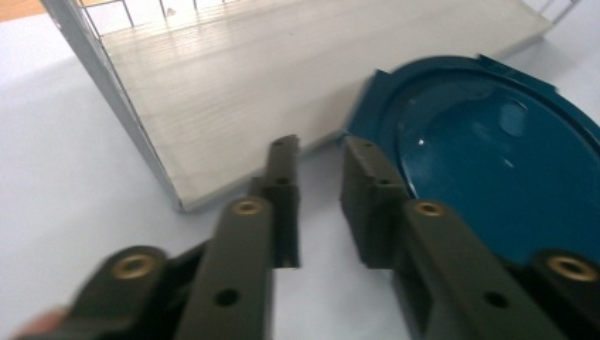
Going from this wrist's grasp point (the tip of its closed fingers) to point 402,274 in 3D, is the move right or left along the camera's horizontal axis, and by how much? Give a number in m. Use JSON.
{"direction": "right", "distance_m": 0.021}

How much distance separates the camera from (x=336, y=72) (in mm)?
239

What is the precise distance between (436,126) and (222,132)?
0.127 m

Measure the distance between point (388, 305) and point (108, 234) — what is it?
0.165 meters

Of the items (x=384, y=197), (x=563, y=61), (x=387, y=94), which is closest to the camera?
(x=384, y=197)

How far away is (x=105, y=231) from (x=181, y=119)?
0.080m

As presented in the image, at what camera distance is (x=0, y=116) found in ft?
0.640

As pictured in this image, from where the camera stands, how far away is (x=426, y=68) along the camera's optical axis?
0.173m

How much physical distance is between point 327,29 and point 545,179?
0.193 m

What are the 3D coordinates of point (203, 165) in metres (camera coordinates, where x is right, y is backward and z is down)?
(-0.059, -0.187, -0.003)

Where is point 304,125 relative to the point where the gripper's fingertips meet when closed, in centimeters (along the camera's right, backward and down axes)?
(-0.1, -10.4, -2.6)

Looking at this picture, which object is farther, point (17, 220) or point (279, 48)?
point (279, 48)

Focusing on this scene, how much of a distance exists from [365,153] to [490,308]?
0.058 meters

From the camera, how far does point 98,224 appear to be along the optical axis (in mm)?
174

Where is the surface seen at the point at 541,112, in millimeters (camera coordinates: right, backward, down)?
(134, -169, -32)

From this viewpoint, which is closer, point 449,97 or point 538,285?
point 538,285

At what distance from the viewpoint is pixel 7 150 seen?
186 millimetres

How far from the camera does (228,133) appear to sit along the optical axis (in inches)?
7.86

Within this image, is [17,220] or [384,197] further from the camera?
[17,220]

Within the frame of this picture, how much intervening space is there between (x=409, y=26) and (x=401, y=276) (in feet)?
0.872

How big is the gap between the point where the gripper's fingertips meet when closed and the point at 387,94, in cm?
7.6

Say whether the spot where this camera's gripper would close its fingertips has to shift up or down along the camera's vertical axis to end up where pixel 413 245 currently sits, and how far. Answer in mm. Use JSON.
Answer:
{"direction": "down", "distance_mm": 22}

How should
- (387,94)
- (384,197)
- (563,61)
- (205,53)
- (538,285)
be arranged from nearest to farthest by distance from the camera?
1. (538,285)
2. (384,197)
3. (387,94)
4. (205,53)
5. (563,61)

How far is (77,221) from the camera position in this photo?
17.3 cm

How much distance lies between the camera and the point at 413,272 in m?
0.071

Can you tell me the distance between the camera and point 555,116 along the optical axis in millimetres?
170

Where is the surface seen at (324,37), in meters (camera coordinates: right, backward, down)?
(0.020, -0.255, -0.111)
